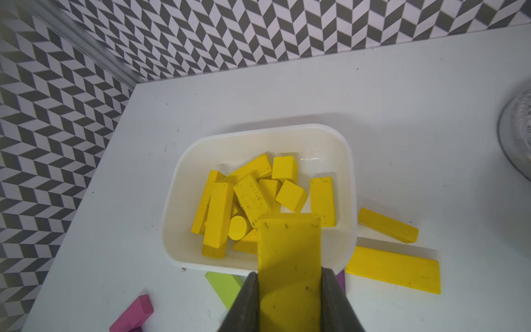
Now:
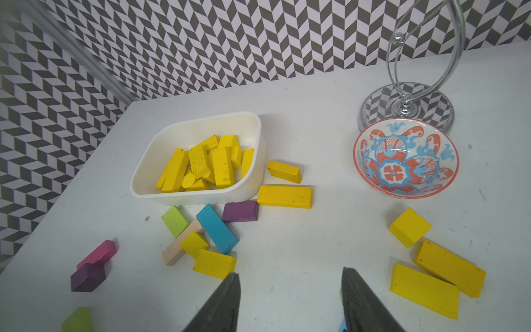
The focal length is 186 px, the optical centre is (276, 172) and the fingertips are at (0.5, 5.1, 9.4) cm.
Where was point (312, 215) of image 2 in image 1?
[443, 304]
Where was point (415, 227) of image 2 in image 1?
out of view
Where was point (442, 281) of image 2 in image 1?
out of view
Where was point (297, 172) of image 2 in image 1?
[414, 237]
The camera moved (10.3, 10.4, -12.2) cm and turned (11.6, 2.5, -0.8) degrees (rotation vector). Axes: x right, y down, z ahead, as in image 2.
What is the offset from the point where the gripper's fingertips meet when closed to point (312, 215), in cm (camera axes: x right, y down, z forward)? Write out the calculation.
Same point in image 1: (443, 304)
Lens distortion: small
Without the rotation = (443, 304) rotated by (-11.6, -2.5, 0.8) degrees = (456, 366)
Parallax in y = 366 − 215 = 151 px
Pixels from centre = 366 − 172 = 194 px
Depth = (focal length × move down − pixels from centre × move ahead) / parallax = (186 × 10.4 − 194 × (-12.2)) / 151 = (1934.4 − (-2366.8)) / 151 = 4301.2 / 151 = 28.5 cm
Right of the camera ≈ 5.5 cm
Down from the camera ≈ 6.1 cm
Offset = (right, down, depth) − fingertips = (5.5, 6.1, 28.5) − (0.5, 5.1, 9.4) = (5.0, 1.0, 19.1) cm
Between the fingers? no
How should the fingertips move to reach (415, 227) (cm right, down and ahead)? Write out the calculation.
Same point in image 1: out of view, so can't triangulate
Depth ≈ 22.7 cm
Right of the camera ≈ 16.9 cm
Down from the camera ≈ 6.3 cm
Offset = (right, down, depth) − fingertips = (16.9, 6.3, 22.7) − (0.5, 5.1, 9.4) = (16.4, 1.2, 13.3) cm
Between the fingers? no
